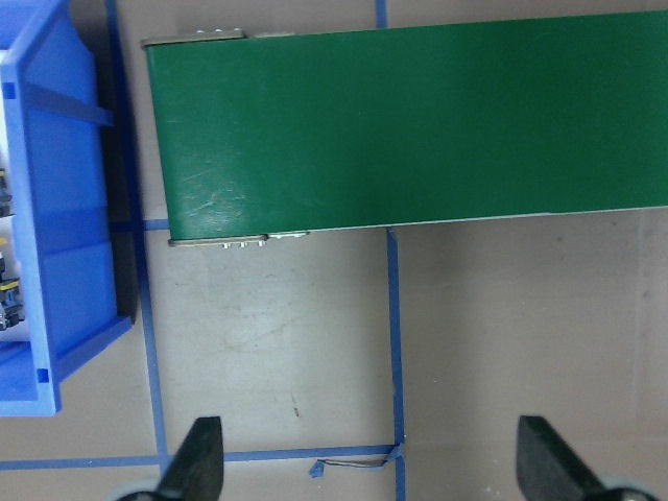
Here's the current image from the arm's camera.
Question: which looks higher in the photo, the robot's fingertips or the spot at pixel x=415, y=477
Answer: The robot's fingertips.

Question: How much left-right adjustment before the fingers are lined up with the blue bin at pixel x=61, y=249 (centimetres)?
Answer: 22.3 cm to the left.

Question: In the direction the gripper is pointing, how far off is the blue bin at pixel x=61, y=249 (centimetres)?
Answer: 21.0 cm.

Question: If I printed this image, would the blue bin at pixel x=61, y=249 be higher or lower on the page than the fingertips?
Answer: Higher.

